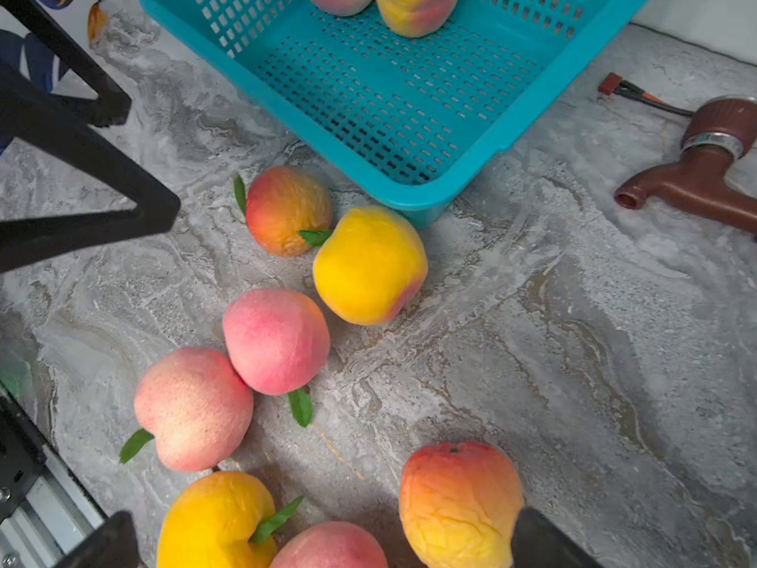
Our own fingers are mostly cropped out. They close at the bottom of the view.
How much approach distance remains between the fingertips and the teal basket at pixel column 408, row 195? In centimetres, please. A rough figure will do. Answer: About 16 centimetres along the axis.
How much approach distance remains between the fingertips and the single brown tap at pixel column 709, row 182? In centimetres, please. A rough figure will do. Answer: Around 20 centimetres to go.
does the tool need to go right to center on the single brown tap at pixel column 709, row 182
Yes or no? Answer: Yes.
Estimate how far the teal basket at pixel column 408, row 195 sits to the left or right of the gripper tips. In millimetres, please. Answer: Approximately 43 millimetres right.
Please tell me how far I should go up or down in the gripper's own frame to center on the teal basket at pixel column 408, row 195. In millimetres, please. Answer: You'd move 48 millimetres up.
